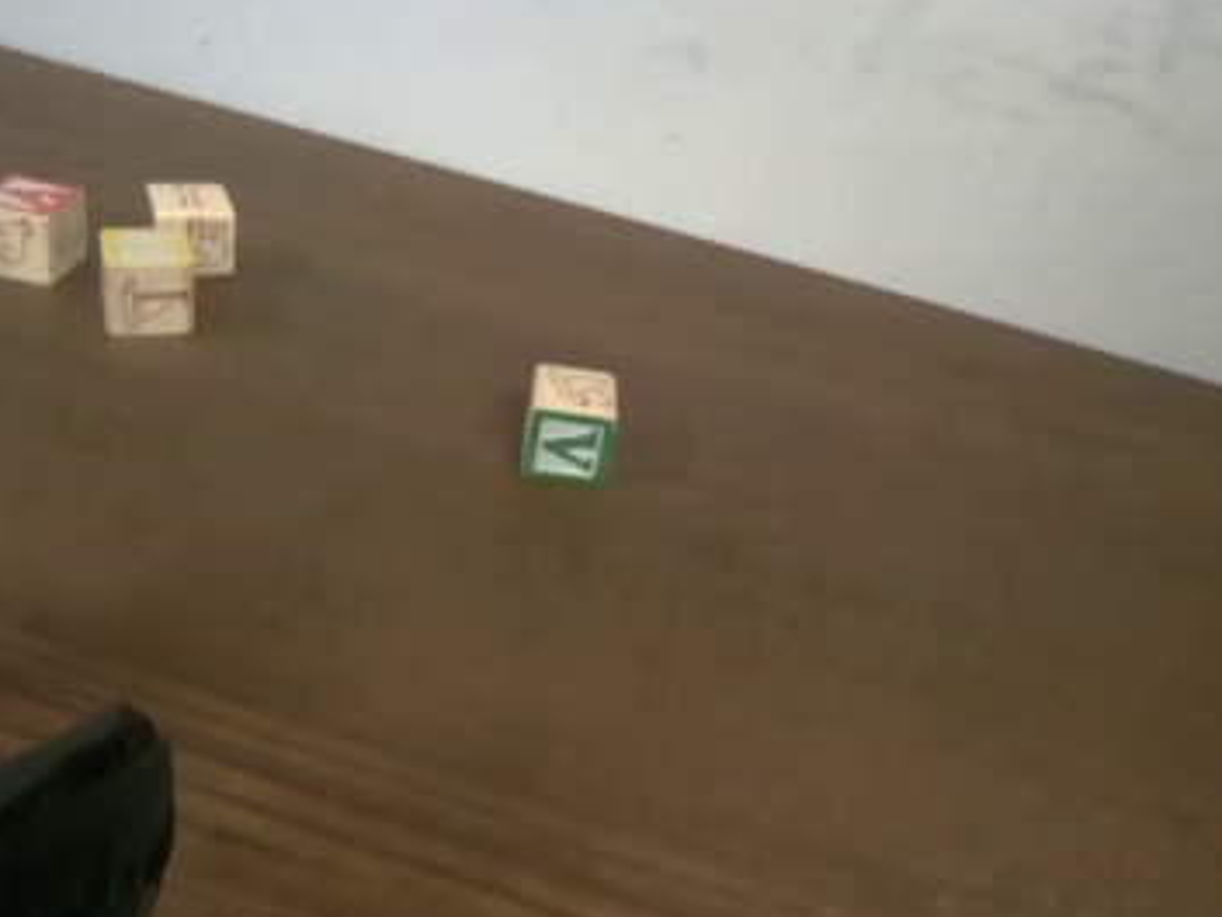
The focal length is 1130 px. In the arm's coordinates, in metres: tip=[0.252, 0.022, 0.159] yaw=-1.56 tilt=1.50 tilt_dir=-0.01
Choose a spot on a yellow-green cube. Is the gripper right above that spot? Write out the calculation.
Yellow-green cube: at (151, 283)
Spot straight below the gripper: below the image
Error right in the image: about -0.179 m
Error up in the image: about 0.313 m
Image right, in the arm's axes = (cos(yaw), sin(yaw)) = (cos(-1.56), sin(-1.56)) = (0.011, -1.000)
Image up, in the arm's axes = (-sin(yaw), cos(yaw)) = (1.000, 0.011)
Move = error right * image right + error up * image up = -0.179 * (0.011, -1.000) + 0.313 * (1.000, 0.011) = (0.311, 0.182) m
Target = tip + move = (0.252, 0.022) + (0.311, 0.182) = (0.563, 0.204) m
Length of the move = sqrt(0.311^2 + 0.182^2) = 0.360 m
Lined up (within 0.02 m)? 0.360 >= 0.02, so no
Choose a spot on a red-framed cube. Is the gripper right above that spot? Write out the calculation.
Red-framed cube: at (26, 227)
Spot straight below the gripper: below the image
Error right in the image: about -0.234 m
Error up in the image: about 0.332 m
Image right, in the arm's axes = (cos(yaw), sin(yaw)) = (cos(-1.56), sin(-1.56)) = (0.011, -1.000)
Image up, in the arm's axes = (-sin(yaw), cos(yaw)) = (1.000, 0.011)
Move = error right * image right + error up * image up = -0.234 * (0.011, -1.000) + 0.332 * (1.000, 0.011) = (0.329, 0.238) m
Target = tip + move = (0.252, 0.022) + (0.329, 0.238) = (0.581, 0.260) m
Length of the move = sqrt(0.329^2 + 0.238^2) = 0.406 m
Lined up (within 0.02 m)? 0.406 >= 0.02, so no
